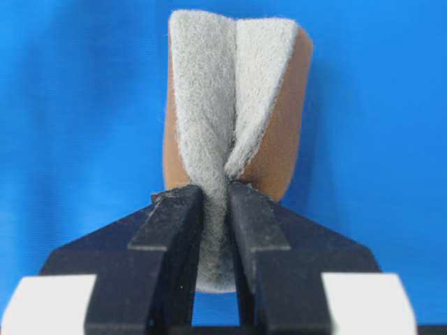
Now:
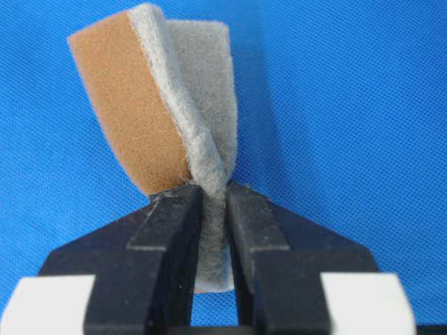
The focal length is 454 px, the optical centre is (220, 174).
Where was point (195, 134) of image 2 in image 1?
moved
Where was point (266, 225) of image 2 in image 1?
on the gripper
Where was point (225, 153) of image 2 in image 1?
moved
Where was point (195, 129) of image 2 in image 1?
moved
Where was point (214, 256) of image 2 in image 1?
moved
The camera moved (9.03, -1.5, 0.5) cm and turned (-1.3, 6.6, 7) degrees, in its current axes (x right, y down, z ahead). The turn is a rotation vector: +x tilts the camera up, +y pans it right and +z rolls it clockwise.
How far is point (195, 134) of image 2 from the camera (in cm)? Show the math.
In image 1: it moved, so can't triangulate
Depth by eye ≈ 15.3 cm
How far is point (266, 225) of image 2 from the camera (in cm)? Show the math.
In image 1: it moves with the camera, so can't triangulate
Depth by eye ≈ 9.9 cm
